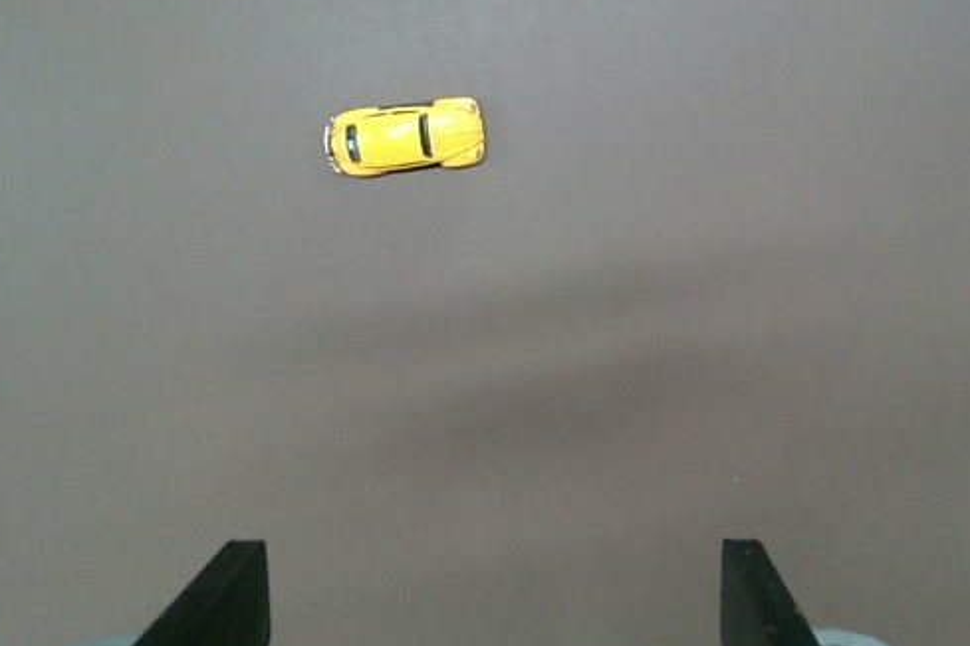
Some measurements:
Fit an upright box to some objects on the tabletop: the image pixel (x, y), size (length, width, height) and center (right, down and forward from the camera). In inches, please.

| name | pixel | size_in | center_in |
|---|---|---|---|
| yellow toy car | [445, 131] | [4.3, 1.9, 1.2] | [-2.2, -5.1, 21.0] |

